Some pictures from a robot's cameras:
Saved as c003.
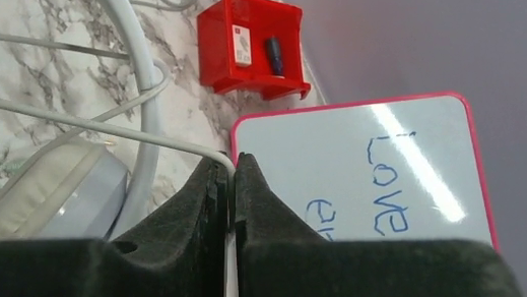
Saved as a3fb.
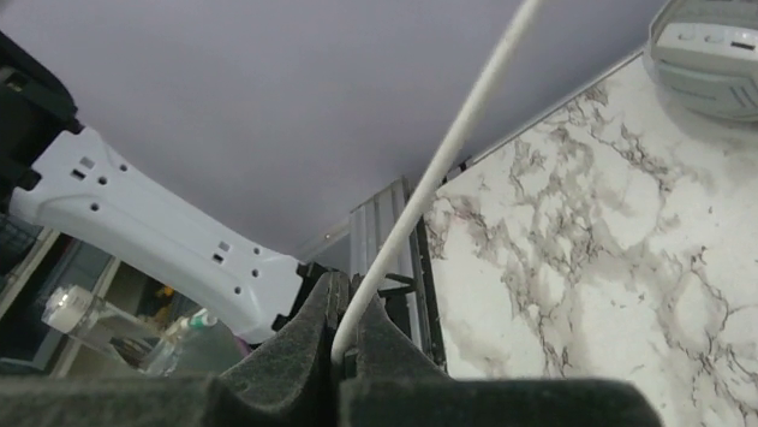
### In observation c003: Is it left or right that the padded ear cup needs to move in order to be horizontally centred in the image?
Right

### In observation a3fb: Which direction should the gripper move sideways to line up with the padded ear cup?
Right

